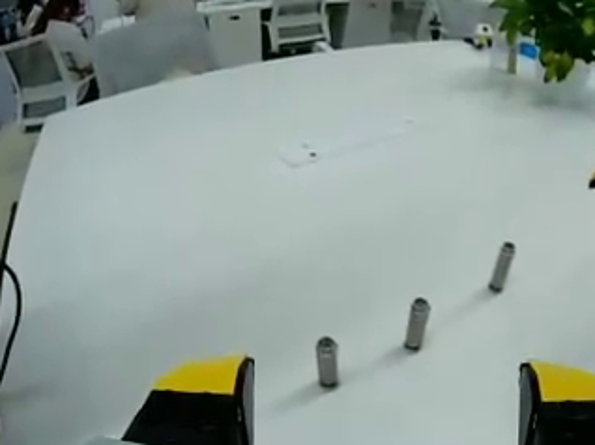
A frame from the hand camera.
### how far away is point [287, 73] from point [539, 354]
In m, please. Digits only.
0.907

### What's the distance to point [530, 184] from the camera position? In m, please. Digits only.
0.503

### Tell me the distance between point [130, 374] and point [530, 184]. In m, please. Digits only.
0.560

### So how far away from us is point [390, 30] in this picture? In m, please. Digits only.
3.080

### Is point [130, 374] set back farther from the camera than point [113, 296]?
No.

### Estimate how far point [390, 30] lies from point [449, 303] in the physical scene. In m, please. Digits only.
3.295

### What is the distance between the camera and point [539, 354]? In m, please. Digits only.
0.287

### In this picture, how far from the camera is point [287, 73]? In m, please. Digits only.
0.996

